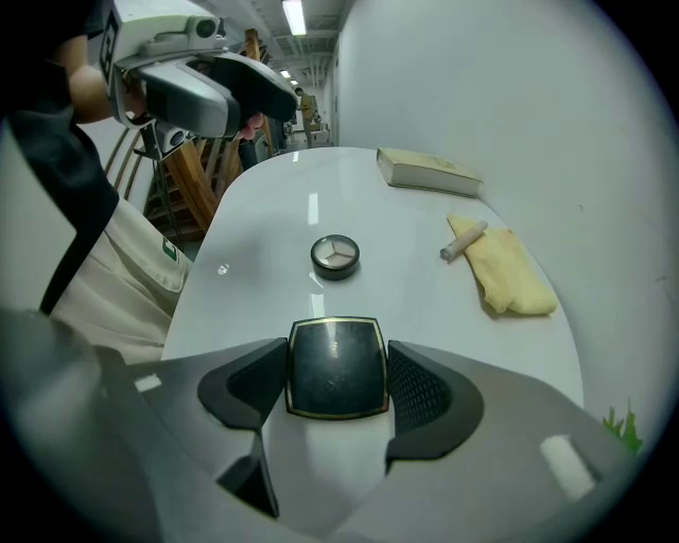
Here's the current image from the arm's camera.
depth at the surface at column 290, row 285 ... 0.156 m
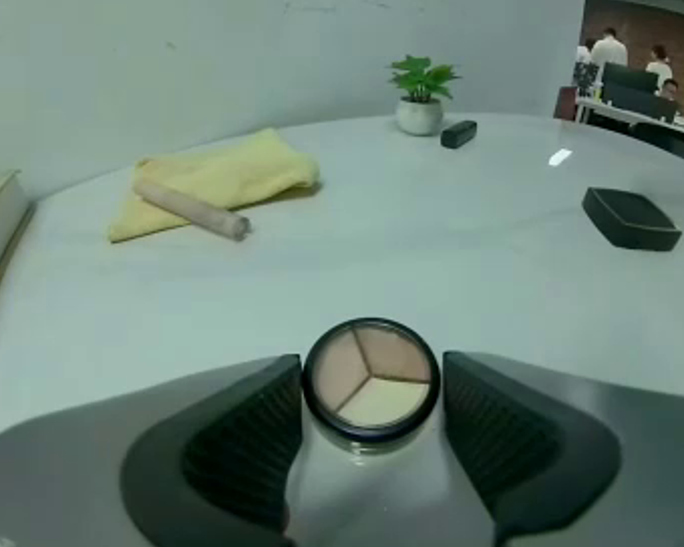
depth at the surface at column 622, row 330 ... 0.124 m
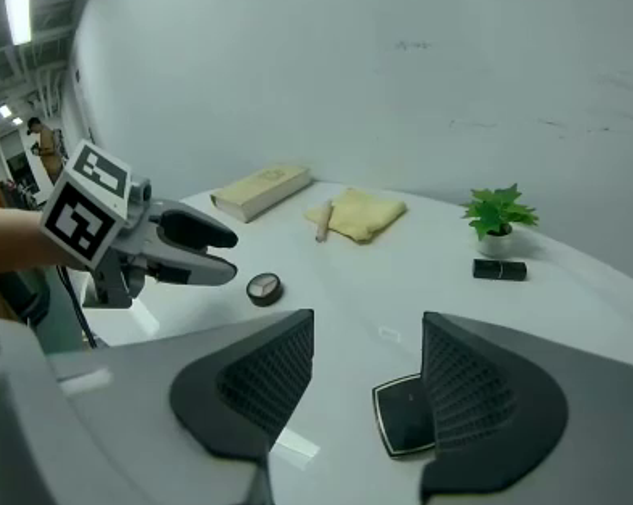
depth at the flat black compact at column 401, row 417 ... 0.191 m
